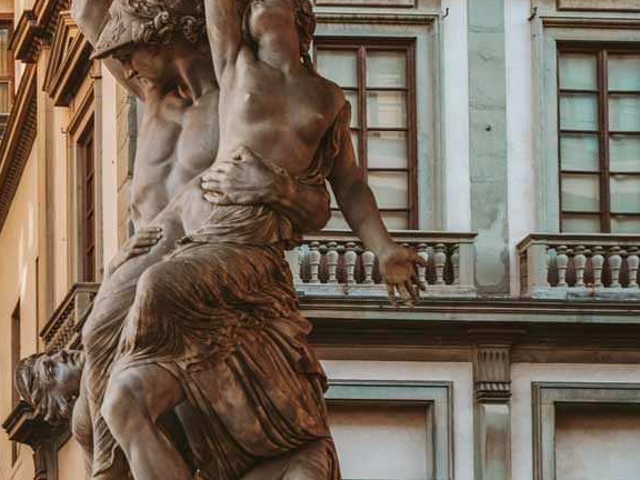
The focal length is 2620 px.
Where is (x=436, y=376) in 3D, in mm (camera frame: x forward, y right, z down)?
(23291, 1030, 1208)

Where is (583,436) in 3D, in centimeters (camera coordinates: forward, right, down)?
(2374, 238, 177)

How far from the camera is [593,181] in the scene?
23.9 m

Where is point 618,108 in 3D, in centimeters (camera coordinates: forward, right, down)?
(2399, 272, -120)

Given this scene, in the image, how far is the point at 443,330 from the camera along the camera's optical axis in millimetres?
23215

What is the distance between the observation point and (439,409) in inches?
917

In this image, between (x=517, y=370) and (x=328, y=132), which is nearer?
(x=328, y=132)

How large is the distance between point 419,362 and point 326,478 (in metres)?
16.2

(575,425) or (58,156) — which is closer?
(575,425)

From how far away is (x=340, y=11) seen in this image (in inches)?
931

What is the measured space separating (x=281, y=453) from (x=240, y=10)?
1.29 metres

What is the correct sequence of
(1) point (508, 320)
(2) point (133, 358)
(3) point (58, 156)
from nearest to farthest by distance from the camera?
(2) point (133, 358)
(1) point (508, 320)
(3) point (58, 156)

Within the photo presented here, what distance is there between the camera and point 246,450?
7.12m

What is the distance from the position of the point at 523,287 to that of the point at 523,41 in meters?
2.29

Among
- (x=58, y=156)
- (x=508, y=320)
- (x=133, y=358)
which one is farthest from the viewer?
(x=58, y=156)

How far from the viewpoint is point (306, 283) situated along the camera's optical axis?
74.9 ft

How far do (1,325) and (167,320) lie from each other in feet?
91.3

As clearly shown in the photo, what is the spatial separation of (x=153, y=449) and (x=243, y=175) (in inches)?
32.0

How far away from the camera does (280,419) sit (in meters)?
7.10

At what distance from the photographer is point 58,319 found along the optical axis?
2552 cm

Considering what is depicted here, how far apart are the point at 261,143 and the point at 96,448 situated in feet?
3.18

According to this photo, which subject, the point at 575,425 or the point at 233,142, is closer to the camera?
the point at 233,142

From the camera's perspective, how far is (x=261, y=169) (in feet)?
23.8
